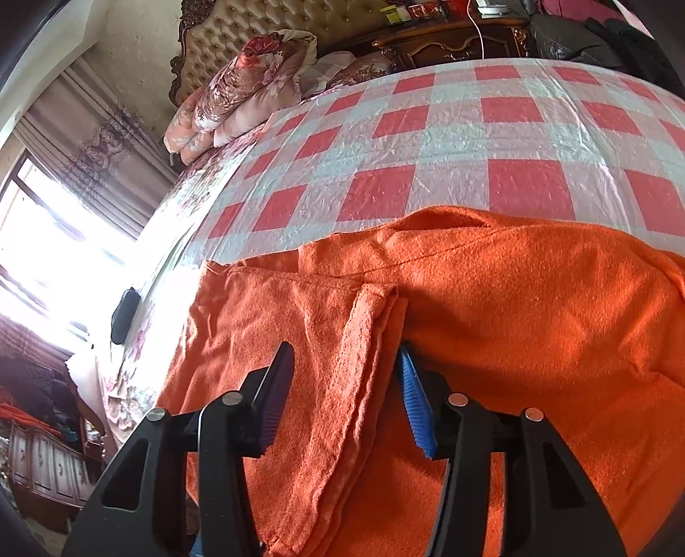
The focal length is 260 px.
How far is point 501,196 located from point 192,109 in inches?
67.17

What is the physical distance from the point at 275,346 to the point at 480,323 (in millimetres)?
114

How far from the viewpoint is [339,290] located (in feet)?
0.465

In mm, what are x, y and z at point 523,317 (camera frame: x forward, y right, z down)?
(89, 72, 13)

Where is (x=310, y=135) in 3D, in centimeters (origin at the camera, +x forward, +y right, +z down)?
(32.2, -4.7, -20.7)

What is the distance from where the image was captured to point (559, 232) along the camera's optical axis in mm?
79

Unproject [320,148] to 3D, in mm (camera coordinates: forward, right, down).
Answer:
(282, -28, -160)

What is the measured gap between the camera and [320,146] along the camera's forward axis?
0.940ft

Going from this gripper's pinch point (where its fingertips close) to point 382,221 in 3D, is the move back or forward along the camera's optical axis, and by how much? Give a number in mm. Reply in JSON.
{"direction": "forward", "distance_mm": 49}

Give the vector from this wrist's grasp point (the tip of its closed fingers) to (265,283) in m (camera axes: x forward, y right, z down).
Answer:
(0.049, -0.056, -0.038)

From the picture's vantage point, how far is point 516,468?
5.2 cm

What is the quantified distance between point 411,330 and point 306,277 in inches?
2.91

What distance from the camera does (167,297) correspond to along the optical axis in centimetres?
64.7

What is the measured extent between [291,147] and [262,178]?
6.2 cm

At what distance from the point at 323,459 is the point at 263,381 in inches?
2.14

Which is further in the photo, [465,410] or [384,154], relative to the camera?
[384,154]

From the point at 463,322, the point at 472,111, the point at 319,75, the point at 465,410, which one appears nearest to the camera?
the point at 465,410

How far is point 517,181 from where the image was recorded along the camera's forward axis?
136mm

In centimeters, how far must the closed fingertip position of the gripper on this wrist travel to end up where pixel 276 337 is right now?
4.9

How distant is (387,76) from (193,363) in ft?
1.515

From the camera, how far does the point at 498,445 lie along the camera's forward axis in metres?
0.063

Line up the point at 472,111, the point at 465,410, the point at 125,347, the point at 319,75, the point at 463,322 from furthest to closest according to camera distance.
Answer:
the point at 319,75
the point at 125,347
the point at 472,111
the point at 463,322
the point at 465,410

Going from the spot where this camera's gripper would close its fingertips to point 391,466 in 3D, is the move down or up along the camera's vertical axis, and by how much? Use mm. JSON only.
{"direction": "down", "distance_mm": 44}

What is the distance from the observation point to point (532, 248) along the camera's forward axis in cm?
8.5

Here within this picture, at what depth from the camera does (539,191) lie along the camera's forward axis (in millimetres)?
125

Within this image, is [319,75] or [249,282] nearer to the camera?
[249,282]
